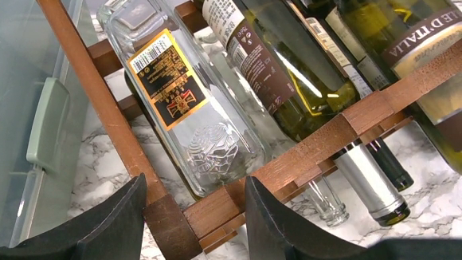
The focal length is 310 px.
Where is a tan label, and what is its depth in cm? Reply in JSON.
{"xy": [160, 68], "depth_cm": 25.1}
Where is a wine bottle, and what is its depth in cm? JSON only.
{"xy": [205, 131], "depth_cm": 23.9}
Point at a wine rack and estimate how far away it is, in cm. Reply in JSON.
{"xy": [193, 231], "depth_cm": 13.4}
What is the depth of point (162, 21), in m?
0.264
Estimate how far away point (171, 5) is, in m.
0.281
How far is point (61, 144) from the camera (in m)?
0.328
